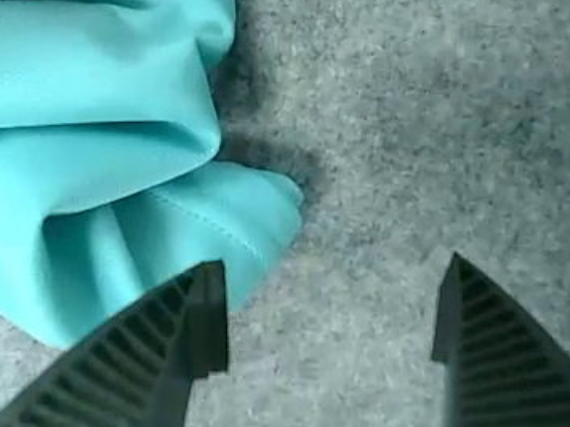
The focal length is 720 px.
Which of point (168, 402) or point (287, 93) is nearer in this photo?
point (168, 402)

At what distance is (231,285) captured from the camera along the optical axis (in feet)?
0.582

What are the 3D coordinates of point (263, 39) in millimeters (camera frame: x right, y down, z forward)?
(-6, -49, 200)

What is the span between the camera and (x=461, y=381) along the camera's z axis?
10.0cm

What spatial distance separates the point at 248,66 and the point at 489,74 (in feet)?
0.216

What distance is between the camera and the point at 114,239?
16.5 centimetres

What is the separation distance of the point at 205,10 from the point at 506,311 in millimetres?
109

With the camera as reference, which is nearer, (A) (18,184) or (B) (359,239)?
(A) (18,184)

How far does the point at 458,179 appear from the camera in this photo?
198 millimetres

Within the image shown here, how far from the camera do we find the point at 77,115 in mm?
165

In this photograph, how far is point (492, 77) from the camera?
0.639 feet

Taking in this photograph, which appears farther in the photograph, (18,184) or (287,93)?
(287,93)

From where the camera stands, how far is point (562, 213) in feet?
0.644

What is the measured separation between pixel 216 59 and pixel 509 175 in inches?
3.33

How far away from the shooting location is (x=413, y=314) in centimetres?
20.2

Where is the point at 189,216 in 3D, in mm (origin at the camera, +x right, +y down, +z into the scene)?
(-23, 1, 177)

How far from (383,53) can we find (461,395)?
0.121 m

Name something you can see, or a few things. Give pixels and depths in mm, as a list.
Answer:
- crumpled teal shirt [0,143]: 165 mm
